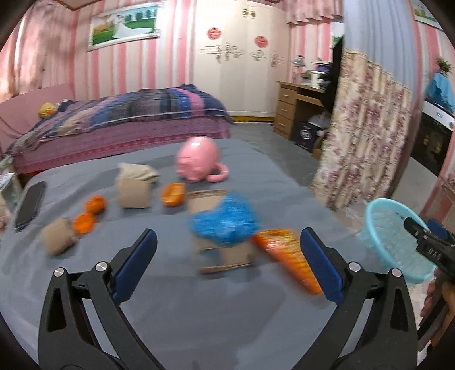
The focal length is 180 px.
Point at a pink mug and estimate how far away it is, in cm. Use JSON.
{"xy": [199, 162], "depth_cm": 31.9}
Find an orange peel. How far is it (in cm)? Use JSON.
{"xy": [173, 193], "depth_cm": 27.7}
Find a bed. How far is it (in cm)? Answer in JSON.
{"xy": [121, 119], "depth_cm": 96.2}
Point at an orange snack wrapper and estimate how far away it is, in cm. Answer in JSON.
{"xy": [287, 256], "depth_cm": 18.4}
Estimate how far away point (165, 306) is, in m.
0.14
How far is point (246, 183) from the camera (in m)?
0.35
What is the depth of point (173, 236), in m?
0.23
